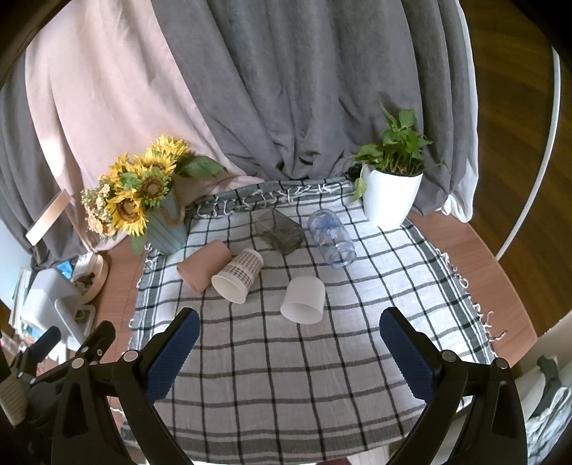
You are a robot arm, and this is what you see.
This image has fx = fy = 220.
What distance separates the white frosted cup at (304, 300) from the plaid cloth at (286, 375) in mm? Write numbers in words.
one hundred twenty-five millimetres

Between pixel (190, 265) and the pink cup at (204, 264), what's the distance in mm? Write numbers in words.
twenty-nine millimetres

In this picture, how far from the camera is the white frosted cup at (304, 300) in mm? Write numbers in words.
three hundred twenty-four millimetres

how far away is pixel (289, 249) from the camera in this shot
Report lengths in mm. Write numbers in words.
four hundred sixty-seven millimetres

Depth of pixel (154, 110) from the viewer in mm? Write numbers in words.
three hundred seventy-four millimetres

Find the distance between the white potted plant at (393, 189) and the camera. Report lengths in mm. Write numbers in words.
four hundred three millimetres

